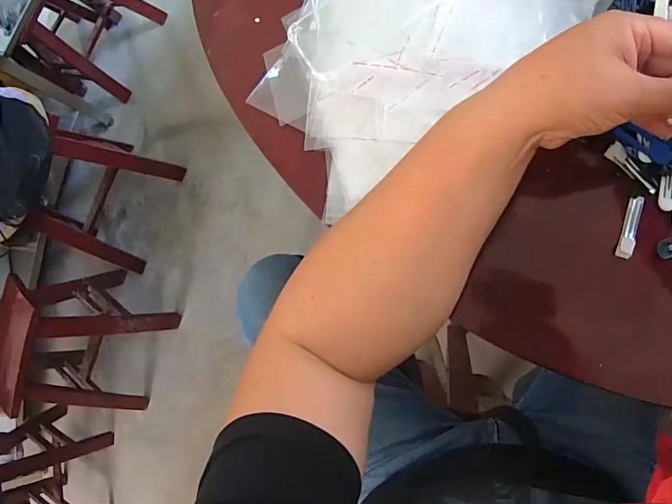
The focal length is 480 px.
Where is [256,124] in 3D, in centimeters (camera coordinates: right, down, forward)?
(-7.0, -10.4, 38.6)

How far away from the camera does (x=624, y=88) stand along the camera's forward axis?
19.6 centimetres

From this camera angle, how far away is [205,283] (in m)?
1.364

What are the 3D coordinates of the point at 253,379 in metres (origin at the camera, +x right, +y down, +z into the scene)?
(-0.055, 0.080, 0.294)

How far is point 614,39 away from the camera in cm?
19.7

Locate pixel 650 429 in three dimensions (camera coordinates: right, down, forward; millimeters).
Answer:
(377, 230, 465)

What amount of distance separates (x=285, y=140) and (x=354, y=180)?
72mm

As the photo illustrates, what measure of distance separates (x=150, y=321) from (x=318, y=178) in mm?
1081

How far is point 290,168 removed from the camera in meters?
0.371

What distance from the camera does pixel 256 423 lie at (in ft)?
0.865

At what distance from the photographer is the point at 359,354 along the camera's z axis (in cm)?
29.0

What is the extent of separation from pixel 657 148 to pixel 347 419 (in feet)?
0.901

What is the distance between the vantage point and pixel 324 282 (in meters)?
0.285

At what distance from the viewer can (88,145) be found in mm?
1307

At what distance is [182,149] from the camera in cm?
148.1
